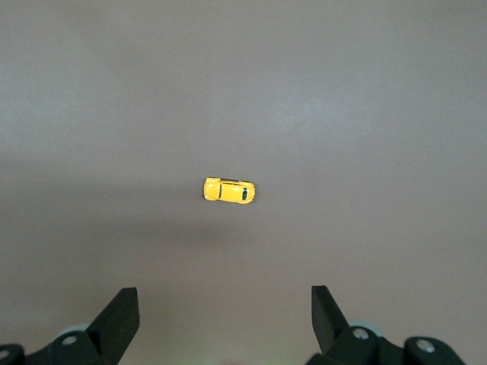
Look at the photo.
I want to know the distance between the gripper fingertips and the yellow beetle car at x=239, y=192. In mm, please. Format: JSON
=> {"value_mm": 428}
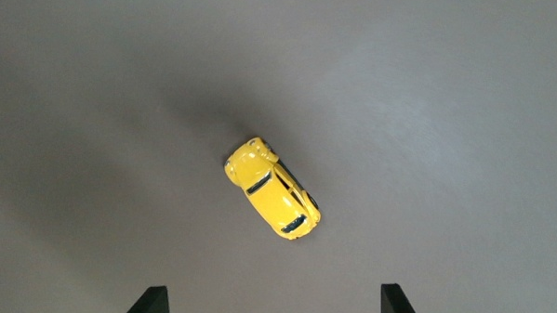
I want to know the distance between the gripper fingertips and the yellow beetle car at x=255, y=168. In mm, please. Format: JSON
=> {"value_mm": 163}
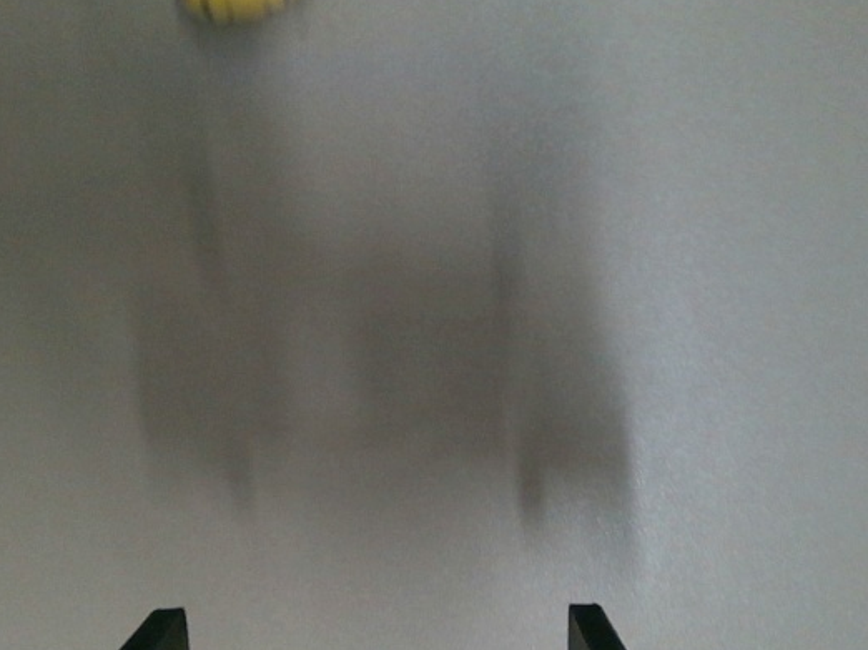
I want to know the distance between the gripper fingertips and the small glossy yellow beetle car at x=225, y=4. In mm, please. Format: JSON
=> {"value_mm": 176}
